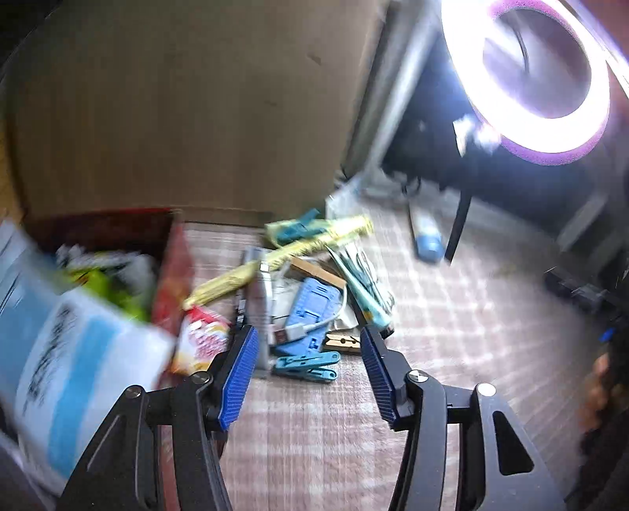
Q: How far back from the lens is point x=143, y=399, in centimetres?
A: Its depth is about 5.8 centimetres.
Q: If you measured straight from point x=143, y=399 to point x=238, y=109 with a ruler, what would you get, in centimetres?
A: Roughly 23.8 centimetres.
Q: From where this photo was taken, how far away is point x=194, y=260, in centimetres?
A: It's about 25.1 centimetres away.
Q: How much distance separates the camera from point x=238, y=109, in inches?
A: 7.5 inches from the camera.
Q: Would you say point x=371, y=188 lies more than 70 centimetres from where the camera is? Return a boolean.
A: False
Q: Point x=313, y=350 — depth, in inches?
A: Looks like 8.4 inches.
